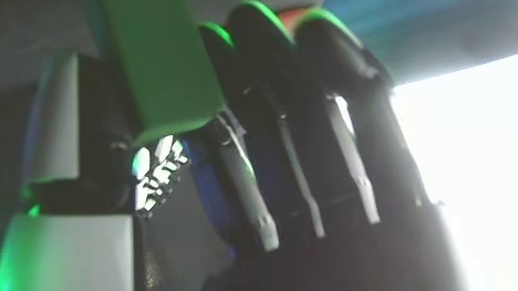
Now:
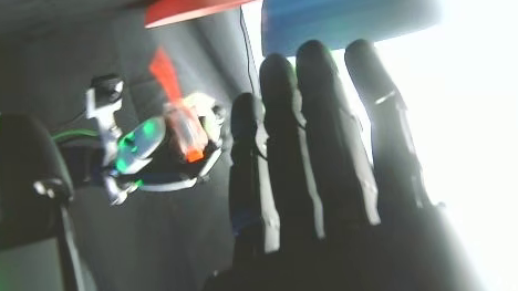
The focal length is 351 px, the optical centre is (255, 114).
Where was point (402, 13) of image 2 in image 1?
[508, 23]
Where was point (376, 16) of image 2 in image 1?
[469, 29]
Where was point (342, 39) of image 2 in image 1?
[420, 65]
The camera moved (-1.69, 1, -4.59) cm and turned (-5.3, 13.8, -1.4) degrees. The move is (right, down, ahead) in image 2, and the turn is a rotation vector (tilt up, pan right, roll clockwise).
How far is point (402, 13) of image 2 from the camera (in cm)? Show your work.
In image 1: (508, 23)
Lens distortion: too large to triangulate
Depth: about 19.9 cm
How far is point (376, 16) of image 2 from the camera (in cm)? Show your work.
In image 1: (469, 29)
Lens distortion: small
With the camera's turn undone = (469, 29) rotated by (5.3, -13.8, 1.4) degrees = (372, 9)
Shift in y = 9 - 16 = -7 px, too small to triangulate
Depth: about 20.0 cm
